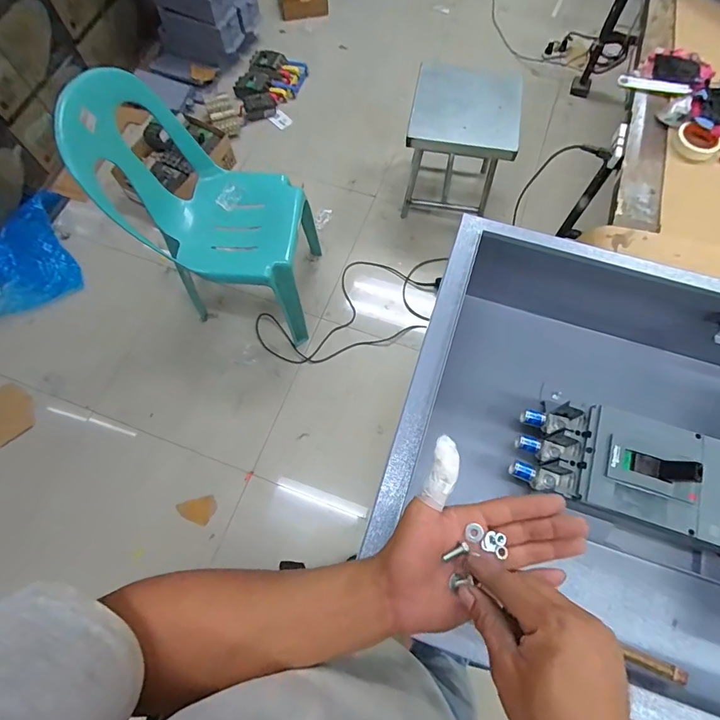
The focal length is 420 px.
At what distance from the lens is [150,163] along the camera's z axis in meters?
1.755

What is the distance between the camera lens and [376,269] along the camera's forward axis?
5.470 feet

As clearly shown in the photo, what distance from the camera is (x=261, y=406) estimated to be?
146.5cm

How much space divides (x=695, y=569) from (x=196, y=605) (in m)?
0.740

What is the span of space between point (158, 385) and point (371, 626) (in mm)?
1480

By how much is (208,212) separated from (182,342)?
0.559m

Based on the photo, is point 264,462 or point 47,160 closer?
point 264,462

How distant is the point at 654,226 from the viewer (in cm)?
90.9

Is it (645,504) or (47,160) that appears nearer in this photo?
(645,504)

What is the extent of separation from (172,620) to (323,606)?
12.1 centimetres

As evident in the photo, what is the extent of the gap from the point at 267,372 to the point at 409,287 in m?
0.630

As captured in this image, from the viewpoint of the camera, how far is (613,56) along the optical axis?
1.913 metres

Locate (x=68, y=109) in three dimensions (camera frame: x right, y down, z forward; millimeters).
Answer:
(-632, -544, 915)

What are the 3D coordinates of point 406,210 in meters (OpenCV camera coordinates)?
(0.192, -0.620, 1.750)

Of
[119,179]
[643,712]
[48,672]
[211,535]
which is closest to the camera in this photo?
[48,672]

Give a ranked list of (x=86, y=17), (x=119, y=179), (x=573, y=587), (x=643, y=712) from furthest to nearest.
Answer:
1. (x=86, y=17)
2. (x=119, y=179)
3. (x=573, y=587)
4. (x=643, y=712)

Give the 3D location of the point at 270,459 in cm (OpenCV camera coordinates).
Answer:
(-29.8, 33.4, 141.0)

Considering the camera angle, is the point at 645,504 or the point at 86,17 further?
the point at 86,17

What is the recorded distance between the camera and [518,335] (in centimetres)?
75.5

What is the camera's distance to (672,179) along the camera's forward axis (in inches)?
37.92

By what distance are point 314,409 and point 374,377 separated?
0.244 m

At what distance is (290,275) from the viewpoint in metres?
1.250

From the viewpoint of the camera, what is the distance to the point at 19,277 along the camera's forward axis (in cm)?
179.3
